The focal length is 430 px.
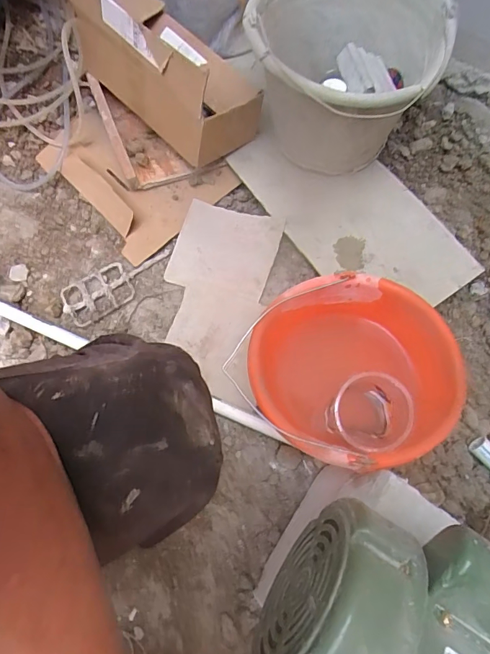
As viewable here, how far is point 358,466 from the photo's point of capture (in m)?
0.479

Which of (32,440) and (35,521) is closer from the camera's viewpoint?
(35,521)

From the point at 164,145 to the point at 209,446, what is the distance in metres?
0.662

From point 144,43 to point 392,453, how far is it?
655 millimetres

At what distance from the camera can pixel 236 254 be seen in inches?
27.99

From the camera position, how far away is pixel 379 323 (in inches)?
23.41

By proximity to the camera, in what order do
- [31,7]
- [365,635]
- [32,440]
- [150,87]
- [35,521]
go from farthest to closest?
[31,7], [150,87], [365,635], [32,440], [35,521]

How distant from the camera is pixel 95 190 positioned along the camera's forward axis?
0.777m

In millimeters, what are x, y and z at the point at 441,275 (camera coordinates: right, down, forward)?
(312, -82, 680)

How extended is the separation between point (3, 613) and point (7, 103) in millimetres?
905

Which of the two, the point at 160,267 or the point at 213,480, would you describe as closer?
the point at 213,480

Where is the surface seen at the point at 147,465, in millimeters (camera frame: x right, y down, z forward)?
(-57, 81, 253)

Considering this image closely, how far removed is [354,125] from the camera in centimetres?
60.4

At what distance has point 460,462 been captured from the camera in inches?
25.98

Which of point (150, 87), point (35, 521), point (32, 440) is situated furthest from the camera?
point (150, 87)

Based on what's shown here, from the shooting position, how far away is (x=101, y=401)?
25.7 centimetres

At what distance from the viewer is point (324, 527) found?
35.9 centimetres

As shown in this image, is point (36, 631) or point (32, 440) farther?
point (32, 440)

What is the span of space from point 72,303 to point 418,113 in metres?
0.720

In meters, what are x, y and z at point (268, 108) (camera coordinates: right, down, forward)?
(0.039, -0.360, 0.697)

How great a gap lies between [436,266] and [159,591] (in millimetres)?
644

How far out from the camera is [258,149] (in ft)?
2.481

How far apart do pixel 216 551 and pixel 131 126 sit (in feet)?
2.415
